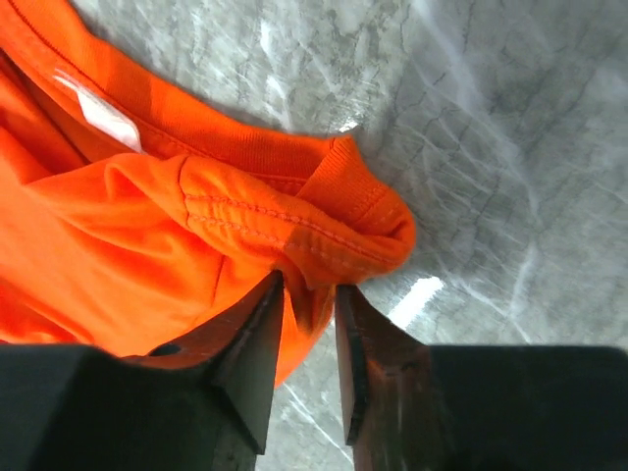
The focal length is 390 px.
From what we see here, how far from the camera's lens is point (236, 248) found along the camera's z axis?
0.445 ft

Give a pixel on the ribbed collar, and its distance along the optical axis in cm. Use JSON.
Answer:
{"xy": [358, 211], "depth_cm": 12.5}

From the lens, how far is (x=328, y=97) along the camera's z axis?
0.120m

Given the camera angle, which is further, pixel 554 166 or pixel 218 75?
pixel 218 75

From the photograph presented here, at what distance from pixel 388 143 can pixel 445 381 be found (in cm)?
9.7

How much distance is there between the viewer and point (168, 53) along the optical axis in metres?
0.132

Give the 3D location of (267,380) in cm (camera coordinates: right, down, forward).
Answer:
(-1.6, 4.2, 11.1)

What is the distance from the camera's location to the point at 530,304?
12.9cm

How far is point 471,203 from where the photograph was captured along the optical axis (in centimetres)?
12.0

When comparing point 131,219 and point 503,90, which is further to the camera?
point 131,219

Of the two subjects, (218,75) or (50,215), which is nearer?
(218,75)

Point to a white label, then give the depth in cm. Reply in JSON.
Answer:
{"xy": [98, 113], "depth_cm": 14.0}

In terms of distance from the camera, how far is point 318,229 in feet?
0.399

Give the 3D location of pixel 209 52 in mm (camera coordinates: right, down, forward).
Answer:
(-37, -60, 126)

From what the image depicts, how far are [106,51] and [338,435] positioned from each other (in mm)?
205

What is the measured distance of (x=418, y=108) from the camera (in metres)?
0.112

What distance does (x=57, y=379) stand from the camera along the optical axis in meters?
0.032

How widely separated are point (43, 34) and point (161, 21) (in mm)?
50
